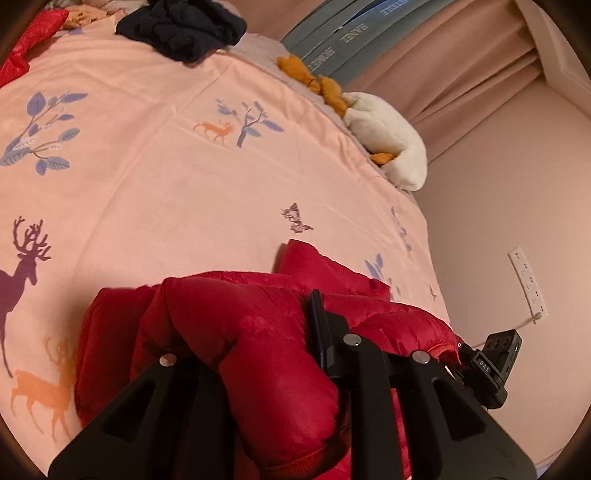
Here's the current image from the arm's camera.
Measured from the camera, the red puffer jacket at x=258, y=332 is 7cm away.
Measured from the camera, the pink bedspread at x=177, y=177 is 21cm away.
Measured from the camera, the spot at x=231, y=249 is 22cm away.
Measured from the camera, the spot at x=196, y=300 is 8cm away.
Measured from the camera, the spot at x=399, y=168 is 73cm away.
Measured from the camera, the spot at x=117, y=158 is 16cm away.
